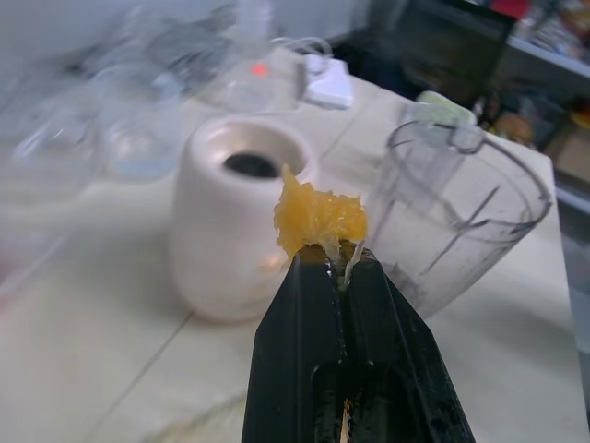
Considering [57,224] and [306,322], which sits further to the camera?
[57,224]

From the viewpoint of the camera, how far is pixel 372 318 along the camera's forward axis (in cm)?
6.5

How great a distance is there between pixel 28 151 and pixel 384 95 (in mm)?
653

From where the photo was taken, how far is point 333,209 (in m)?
0.10

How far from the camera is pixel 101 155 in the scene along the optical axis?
1.395ft

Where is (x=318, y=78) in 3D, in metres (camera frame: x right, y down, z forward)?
(0.049, -0.274, 0.701)

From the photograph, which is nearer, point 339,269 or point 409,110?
point 339,269

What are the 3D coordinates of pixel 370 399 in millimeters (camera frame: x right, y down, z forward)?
(13, 30, 60)

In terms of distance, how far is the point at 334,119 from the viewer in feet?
2.17

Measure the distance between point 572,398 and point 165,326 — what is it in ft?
1.33

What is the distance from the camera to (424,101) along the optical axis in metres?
0.72

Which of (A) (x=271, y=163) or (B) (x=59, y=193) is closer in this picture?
(A) (x=271, y=163)

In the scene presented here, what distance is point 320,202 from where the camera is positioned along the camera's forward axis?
99 mm

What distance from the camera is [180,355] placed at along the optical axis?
1.016 feet

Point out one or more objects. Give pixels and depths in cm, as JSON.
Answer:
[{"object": "orange segments", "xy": [317, 218], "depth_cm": 9.3}]

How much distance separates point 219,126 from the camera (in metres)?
0.31

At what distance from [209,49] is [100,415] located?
0.53 meters
